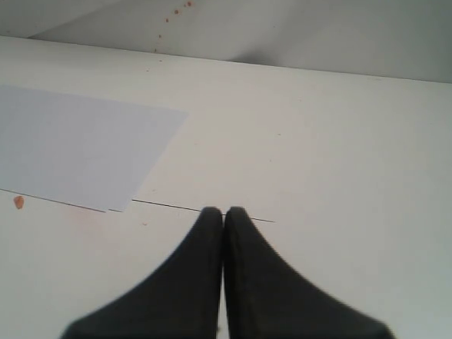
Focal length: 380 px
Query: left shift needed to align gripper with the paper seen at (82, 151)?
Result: yes
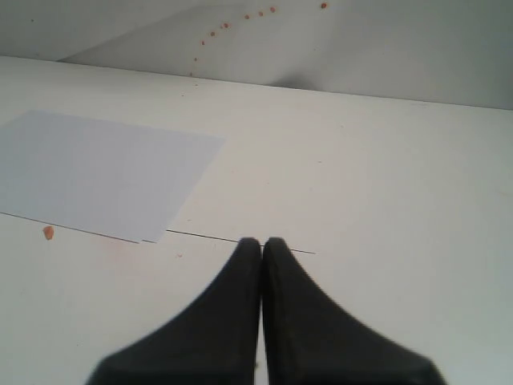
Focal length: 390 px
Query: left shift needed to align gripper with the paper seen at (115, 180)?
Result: yes
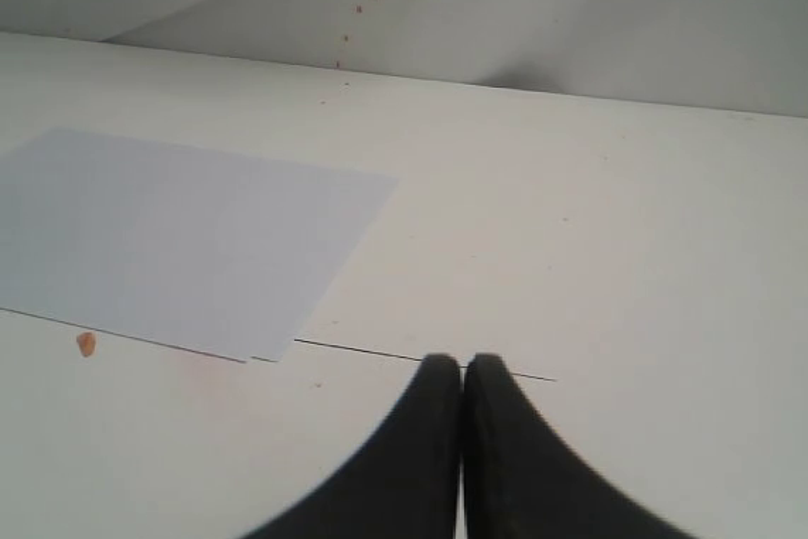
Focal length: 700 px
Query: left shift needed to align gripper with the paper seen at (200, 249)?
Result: yes
